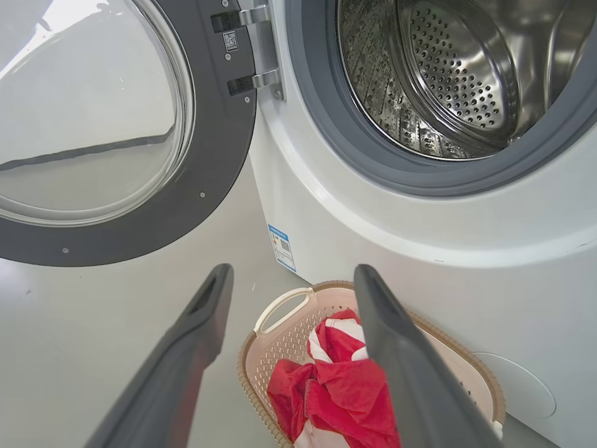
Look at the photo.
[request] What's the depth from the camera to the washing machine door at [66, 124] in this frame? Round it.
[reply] 36 centimetres
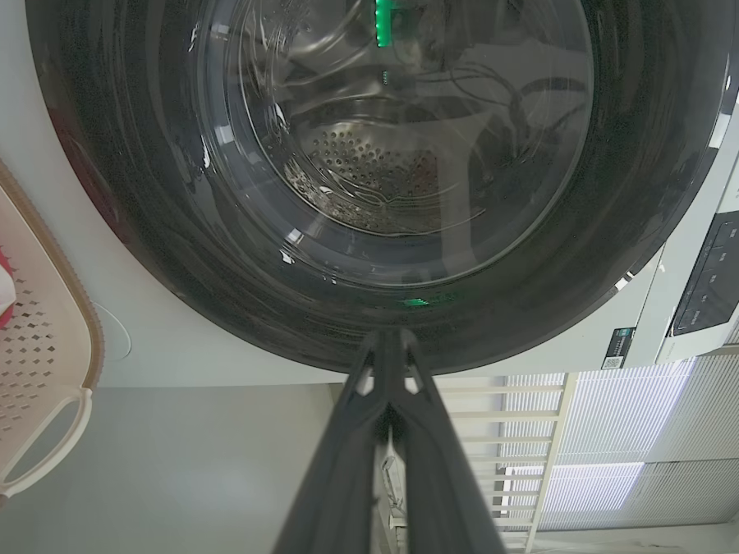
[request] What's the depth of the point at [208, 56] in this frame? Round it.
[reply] 33 centimetres
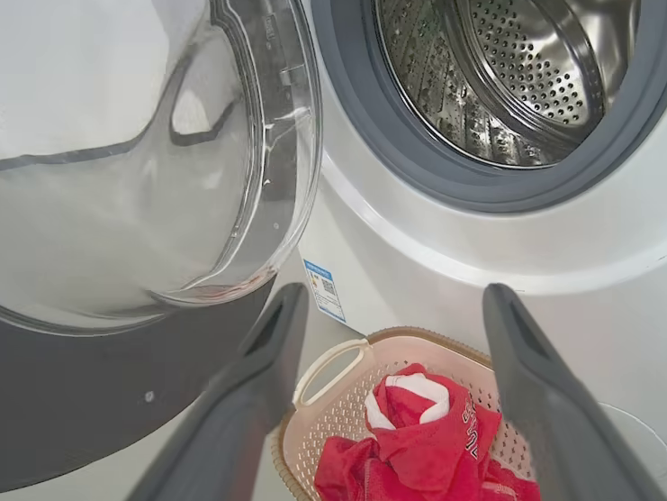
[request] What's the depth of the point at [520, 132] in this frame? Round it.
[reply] 70 centimetres
